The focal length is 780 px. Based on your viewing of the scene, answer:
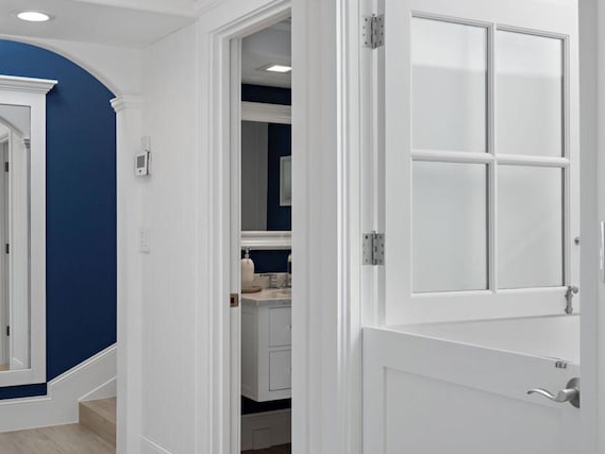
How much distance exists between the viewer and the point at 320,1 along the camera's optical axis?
8.00 feet

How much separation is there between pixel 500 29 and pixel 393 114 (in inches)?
18.3

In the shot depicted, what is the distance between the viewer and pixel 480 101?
244 centimetres

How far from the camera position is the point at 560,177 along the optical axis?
2.53m

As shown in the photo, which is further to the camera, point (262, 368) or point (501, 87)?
point (262, 368)

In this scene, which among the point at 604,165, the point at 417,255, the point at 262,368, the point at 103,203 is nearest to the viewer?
the point at 604,165

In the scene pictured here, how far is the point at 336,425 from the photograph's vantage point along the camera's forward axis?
92.7 inches

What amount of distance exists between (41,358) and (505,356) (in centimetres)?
418

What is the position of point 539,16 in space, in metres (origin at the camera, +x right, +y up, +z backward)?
(0.77, 0.68, -2.51)

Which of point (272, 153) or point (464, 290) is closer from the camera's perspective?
point (464, 290)

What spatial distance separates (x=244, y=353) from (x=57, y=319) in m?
1.80

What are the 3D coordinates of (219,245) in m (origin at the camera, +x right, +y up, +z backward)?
(-0.34, -0.07, -3.21)

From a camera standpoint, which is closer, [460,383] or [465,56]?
[460,383]

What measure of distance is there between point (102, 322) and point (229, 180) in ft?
8.97

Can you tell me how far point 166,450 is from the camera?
360cm

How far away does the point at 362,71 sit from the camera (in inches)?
92.8

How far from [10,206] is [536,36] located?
396cm

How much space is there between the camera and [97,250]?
5546 mm

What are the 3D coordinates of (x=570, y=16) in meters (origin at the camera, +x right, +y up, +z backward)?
(0.88, 0.69, -2.55)

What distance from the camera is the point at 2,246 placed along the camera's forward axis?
5299 mm

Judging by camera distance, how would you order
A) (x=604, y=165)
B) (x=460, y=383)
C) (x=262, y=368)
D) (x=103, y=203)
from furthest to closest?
(x=103, y=203) → (x=262, y=368) → (x=460, y=383) → (x=604, y=165)

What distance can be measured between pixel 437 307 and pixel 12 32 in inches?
92.9

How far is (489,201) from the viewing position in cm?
244
